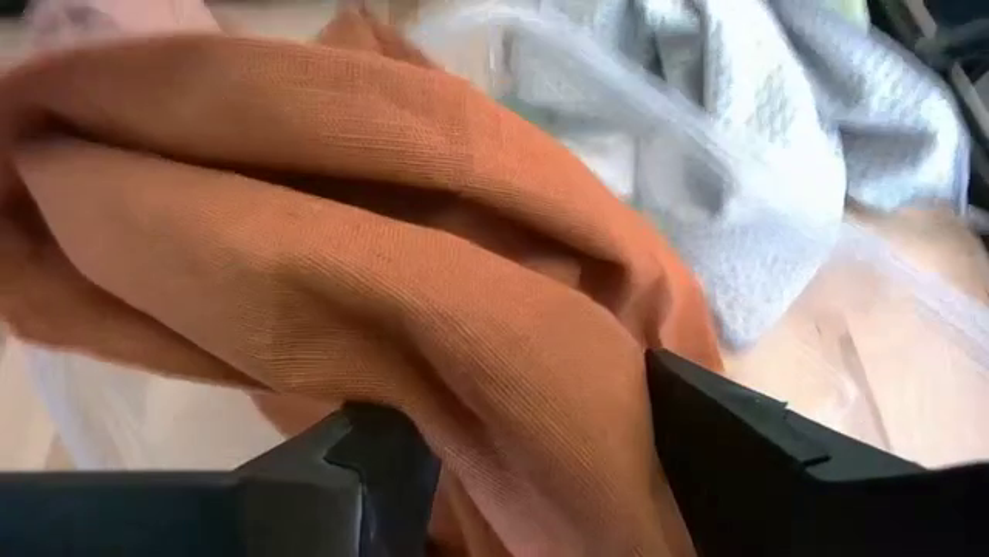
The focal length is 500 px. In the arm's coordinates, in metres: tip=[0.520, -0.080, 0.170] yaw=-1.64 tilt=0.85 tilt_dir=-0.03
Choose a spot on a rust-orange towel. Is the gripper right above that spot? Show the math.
Rust-orange towel: pixel (526, 389)
Going straight down, the gripper lands at: (547, 368)
Gap right in the image ≈ -0.005 m
Gap up in the image ≈ -0.013 m
Image right, in the arm's axes = (cos(yaw), sin(yaw)) = (cos(-1.64), sin(-1.64)) = (-0.069, -0.998)
Image up, in the arm's axes = (-sin(yaw), cos(yaw)) = (0.998, -0.069)
Move = gap right × image right + gap up × image up = -0.005 × (-0.069, -0.998) + (-0.013) × (0.998, -0.069) = (-0.013, 0.006) m
New position = tip + move = (0.520, -0.080) + (-0.013, 0.006) = (0.507, -0.074) m
Length of the move = √((-0.013)² + 0.006²) = 0.014 m
Lined up (within 0.02 m)? 0.014 < 0.02, so yes
